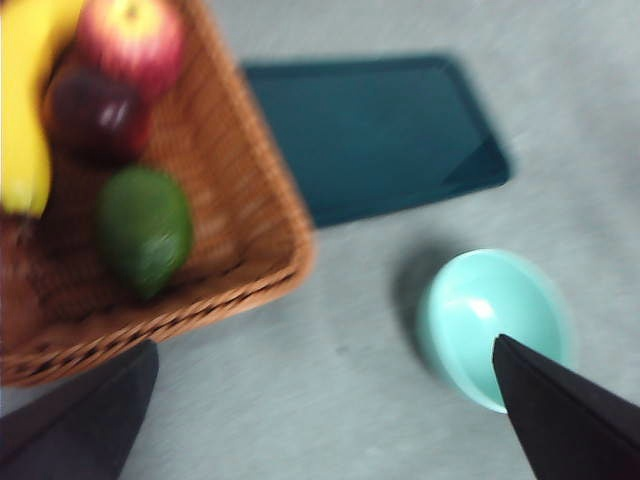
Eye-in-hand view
The vertical direction in the image that takes the gripper toward the yellow banana at (38,27) is up.
The gripper lines up with the brown woven basket at (70,317) by moving to the left.
To come in line with the gripper, the yellow banana at (38,27) has to travel across the image to the right.
In image terms, the vertical direction the yellow banana at (38,27) must move to reach the brown woven basket at (70,317) is down.
